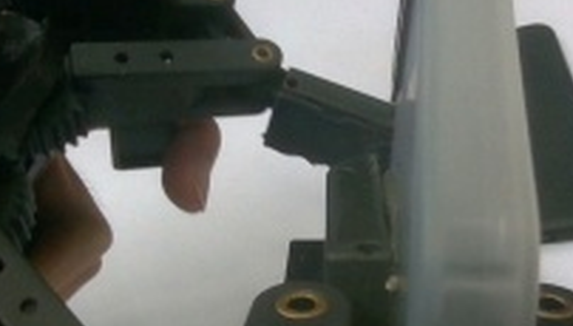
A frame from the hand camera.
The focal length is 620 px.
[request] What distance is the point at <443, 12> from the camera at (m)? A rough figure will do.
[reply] ~0.07 metres
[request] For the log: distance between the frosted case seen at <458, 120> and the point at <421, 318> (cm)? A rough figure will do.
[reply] ~2 centimetres
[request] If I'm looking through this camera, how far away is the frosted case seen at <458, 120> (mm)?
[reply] ~63 millimetres
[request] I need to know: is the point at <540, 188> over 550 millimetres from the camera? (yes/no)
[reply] no
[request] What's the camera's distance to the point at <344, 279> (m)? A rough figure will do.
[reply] ~0.08 metres
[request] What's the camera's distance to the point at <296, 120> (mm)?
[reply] ~149 millimetres
